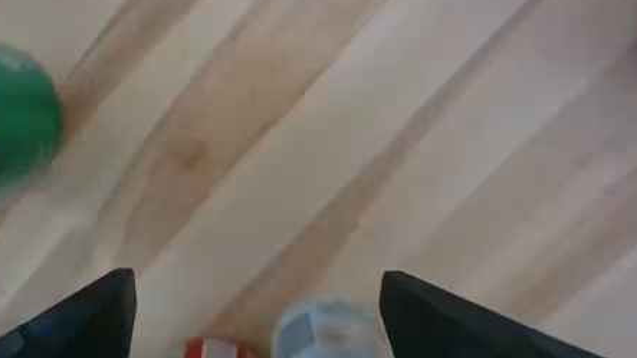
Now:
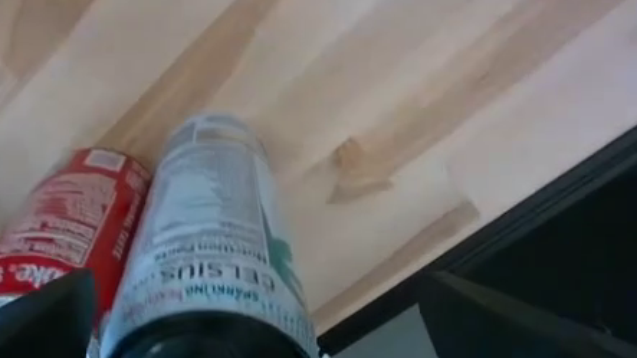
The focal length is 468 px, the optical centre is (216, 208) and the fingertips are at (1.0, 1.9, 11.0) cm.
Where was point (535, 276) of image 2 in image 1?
out of view
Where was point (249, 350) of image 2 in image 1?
out of view
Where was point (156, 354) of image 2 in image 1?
out of view
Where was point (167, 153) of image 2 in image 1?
[289, 354]
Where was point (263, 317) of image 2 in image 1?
out of view
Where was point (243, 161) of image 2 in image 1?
out of view
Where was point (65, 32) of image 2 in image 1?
[175, 232]
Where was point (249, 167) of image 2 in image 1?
out of view
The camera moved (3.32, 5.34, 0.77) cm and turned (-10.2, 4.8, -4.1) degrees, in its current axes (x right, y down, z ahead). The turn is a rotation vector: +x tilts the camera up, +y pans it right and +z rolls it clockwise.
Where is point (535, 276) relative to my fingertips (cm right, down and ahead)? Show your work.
Match in image 1: out of view, so can't triangulate
Depth ≈ 28.5 cm
Right of the camera ≈ 19.7 cm
Down from the camera ≈ 4.2 cm
From the fingertips = (right, down, depth) − fingertips = (19.7, 4.2, 28.5) − (1.0, 1.9, 11.0) = (18.7, 2.3, 17.5) cm
Would the fingertips close on that exact spot? no
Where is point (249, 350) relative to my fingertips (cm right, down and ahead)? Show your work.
Match in image 1: out of view, so can't triangulate
Depth ≈ 11.2 cm
Right of the camera = (x − centre x) × depth ÷ focal length = (249 − 216) × 11.2 ÷ 468 = 0.8 cm
Down from the camera = (y − centre y) × depth ÷ focal length = (350 − 208) × 11.2 ÷ 468 = 3.4 cm
From the fingertips = (right, down, depth) − fingertips = (0.8, 3.4, 11.2) − (1.0, 1.9, 11.0) = (-0.2, 1.5, 0.2) cm
Would the fingertips close on that exact spot? maybe
